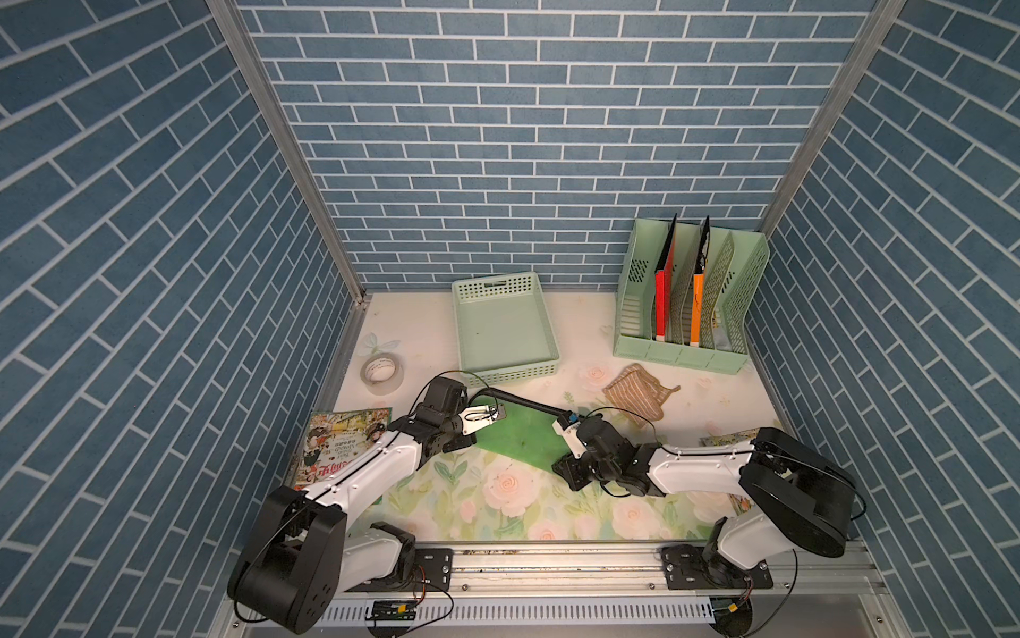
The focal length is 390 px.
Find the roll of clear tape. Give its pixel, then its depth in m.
(383, 374), 1.030 m
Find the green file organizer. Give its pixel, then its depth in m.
(693, 288), 0.867 m
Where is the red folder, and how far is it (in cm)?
(662, 283), 88.8 cm
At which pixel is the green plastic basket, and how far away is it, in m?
(504, 334), 1.127 m
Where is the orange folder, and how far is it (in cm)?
(699, 275), 84.7 cm
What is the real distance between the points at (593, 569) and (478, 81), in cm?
101.2
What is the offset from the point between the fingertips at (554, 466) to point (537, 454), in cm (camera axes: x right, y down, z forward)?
-3.9, -2.3, 1.2
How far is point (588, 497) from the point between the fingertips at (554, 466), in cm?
9.6
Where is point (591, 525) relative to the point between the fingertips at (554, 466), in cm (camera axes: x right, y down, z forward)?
7.1, 9.9, -6.3
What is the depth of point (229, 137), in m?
0.743
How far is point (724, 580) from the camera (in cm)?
66.0
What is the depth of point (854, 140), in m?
0.805
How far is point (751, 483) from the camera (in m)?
0.459
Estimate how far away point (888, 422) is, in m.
0.725
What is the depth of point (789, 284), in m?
1.001
